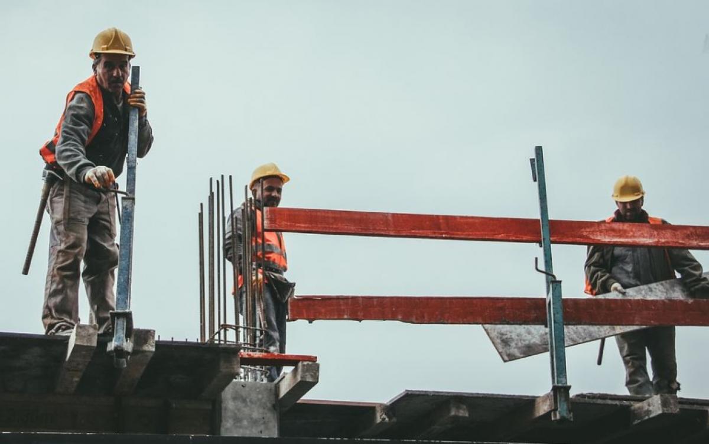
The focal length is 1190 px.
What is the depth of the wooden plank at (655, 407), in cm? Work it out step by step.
Opposite edges: (630, 413), (678, 401)
Physical size ≈ 36.0 cm
Size in the image = √((678 - 630)² + (413 - 401)²) = 49 px
Distance = focal length · physical size / size in the image = 1190 · 36.0 / 49 = 874.3 cm
